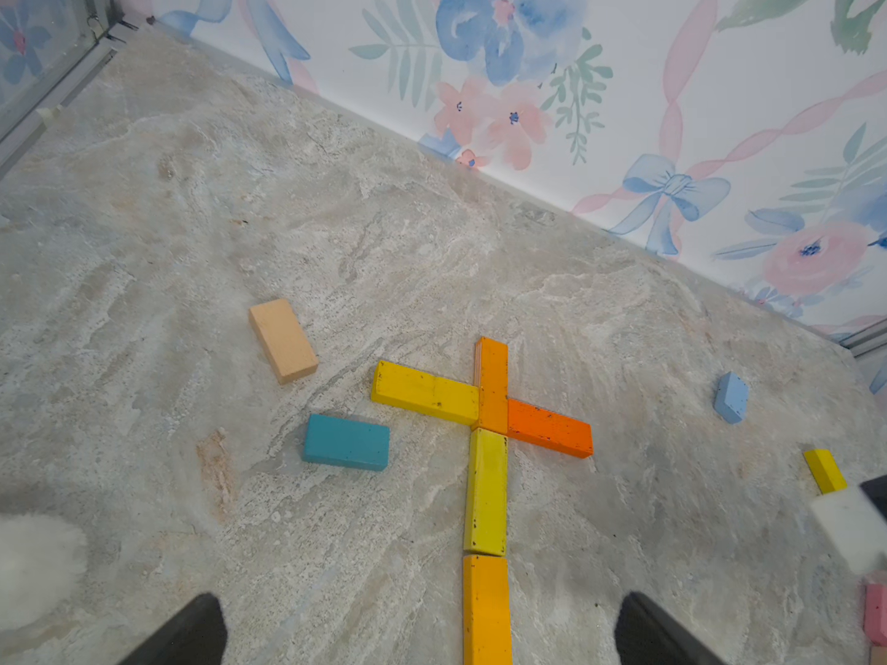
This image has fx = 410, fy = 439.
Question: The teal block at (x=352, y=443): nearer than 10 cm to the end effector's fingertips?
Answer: nope

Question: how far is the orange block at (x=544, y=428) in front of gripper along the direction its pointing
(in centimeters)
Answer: approximately 24.1 cm

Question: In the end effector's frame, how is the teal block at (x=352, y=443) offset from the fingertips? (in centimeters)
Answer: left: 5.1 cm, down: 8.5 cm and forward: 17.7 cm

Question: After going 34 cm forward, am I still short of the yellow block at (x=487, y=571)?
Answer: nope

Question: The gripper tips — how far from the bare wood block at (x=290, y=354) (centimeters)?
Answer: approximately 23.9 cm

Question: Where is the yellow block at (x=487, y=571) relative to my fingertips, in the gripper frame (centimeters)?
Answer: right: 4.5 cm, down: 15.9 cm and forward: 13.7 cm

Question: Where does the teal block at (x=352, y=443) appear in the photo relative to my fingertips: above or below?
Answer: above

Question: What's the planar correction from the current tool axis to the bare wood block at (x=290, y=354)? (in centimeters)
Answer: left: 9.8 cm and down: 3.8 cm

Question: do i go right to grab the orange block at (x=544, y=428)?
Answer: yep

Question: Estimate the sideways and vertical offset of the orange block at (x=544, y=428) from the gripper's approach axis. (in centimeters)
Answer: right: 10.6 cm and down: 11.6 cm

